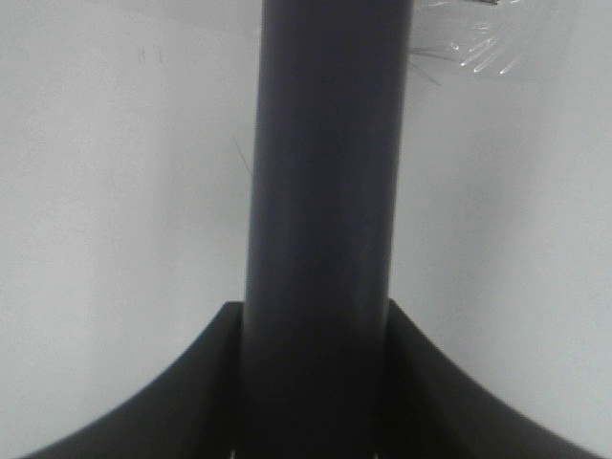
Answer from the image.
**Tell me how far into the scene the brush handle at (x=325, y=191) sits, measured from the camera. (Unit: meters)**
0.087 meters

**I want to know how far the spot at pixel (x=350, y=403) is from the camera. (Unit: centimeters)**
8.9 centimeters

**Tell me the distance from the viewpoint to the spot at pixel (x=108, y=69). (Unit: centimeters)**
19.3 centimeters

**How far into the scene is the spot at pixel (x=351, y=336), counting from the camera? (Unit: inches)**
3.5 inches

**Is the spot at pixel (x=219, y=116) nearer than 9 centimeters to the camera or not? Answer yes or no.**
no

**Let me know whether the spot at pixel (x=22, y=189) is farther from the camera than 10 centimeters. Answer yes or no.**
yes

